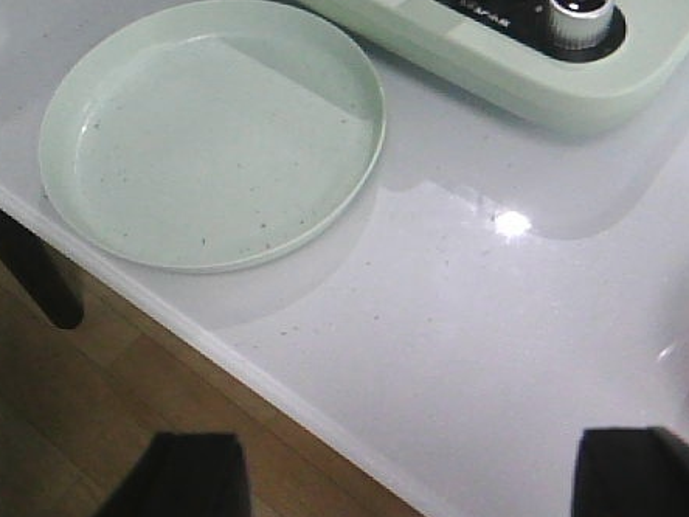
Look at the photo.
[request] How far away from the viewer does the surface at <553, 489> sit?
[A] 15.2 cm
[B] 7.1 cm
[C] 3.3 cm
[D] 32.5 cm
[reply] D
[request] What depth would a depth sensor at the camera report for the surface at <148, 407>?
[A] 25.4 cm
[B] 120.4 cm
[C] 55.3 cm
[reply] B
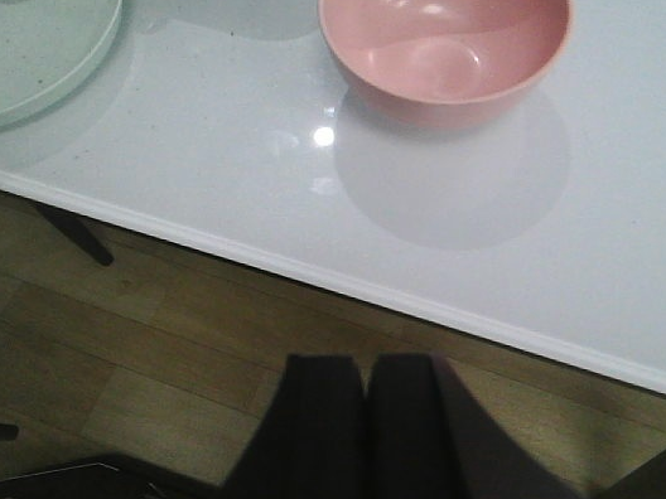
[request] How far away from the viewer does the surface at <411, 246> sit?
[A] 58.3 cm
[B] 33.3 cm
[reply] B
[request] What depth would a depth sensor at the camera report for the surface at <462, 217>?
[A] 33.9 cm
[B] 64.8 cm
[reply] A
